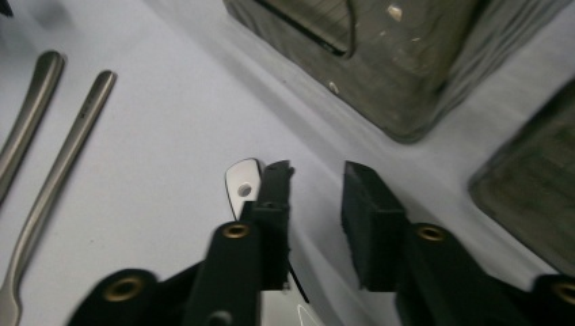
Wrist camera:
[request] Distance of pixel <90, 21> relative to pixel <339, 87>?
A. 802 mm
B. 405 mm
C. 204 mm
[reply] C
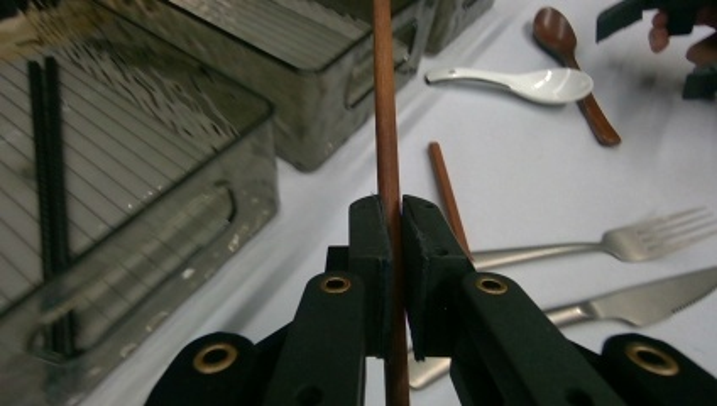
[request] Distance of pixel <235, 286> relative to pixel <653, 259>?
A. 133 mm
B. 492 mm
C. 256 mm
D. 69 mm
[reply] C
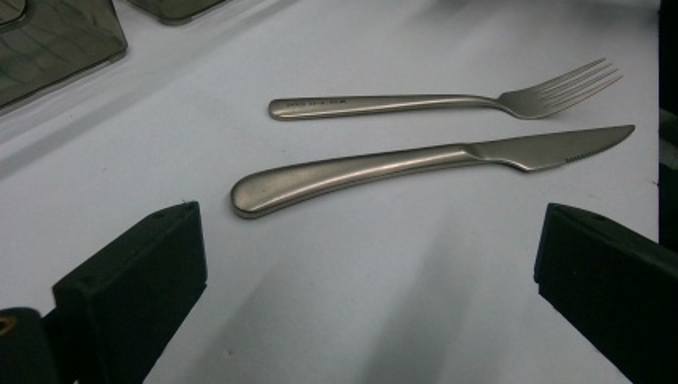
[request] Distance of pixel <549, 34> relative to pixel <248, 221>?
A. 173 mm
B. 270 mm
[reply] B
